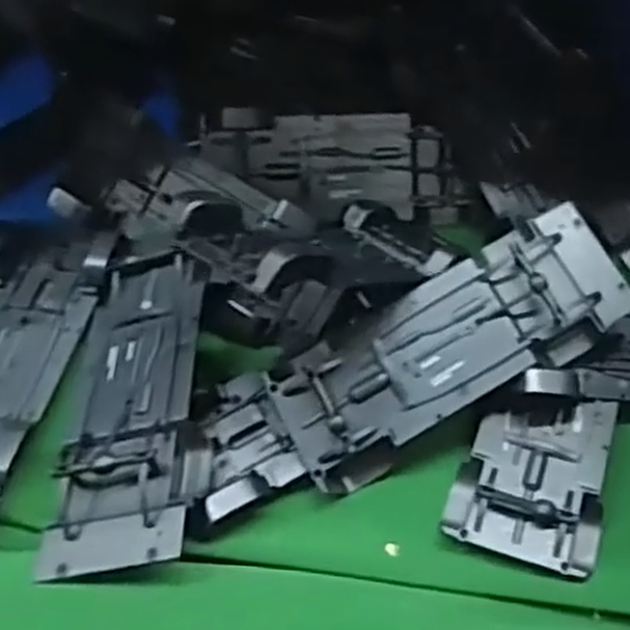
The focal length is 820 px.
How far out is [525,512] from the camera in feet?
1.334

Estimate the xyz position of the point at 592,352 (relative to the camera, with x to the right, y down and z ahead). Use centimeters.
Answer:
(15.5, 2.1, 44.3)

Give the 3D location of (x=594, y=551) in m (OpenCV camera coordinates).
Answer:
(0.141, 0.119, 0.408)

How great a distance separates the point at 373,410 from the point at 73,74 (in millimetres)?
320

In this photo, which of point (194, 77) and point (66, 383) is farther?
point (194, 77)

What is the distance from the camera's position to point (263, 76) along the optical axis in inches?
23.63

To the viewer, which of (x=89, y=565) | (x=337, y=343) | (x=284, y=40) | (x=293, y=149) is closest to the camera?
(x=89, y=565)

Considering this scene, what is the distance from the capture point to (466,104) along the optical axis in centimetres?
51.9

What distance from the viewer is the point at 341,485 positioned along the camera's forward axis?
446mm

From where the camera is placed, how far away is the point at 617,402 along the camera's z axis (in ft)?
1.447

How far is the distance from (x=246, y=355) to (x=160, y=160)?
0.132 metres

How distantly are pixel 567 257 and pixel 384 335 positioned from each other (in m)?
0.111

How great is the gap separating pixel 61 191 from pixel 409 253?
222 mm

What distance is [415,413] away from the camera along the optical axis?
0.435 m

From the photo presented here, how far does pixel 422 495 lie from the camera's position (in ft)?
1.445

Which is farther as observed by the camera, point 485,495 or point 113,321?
point 113,321

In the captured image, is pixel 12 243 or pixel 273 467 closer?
pixel 273 467

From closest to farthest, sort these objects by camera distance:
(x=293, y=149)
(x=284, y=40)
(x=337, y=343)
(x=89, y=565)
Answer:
1. (x=89, y=565)
2. (x=337, y=343)
3. (x=293, y=149)
4. (x=284, y=40)

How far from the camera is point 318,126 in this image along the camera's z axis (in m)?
0.514

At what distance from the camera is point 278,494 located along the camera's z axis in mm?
441

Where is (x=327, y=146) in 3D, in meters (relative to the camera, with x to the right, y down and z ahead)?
(0.009, -0.106, 0.515)

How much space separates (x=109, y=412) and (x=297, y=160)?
184 mm

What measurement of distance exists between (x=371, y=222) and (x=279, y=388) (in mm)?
115
